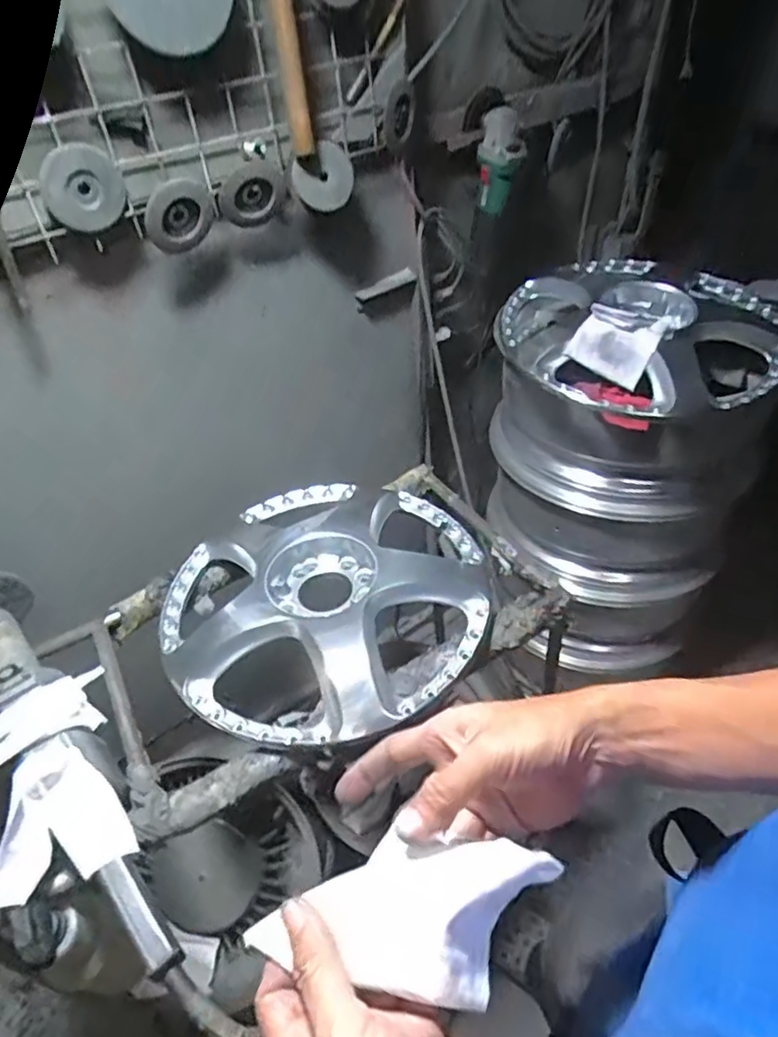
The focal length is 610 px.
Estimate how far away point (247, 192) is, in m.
0.838
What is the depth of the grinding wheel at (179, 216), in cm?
82.2
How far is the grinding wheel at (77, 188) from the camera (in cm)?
73.3
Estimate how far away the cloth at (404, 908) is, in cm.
34.2
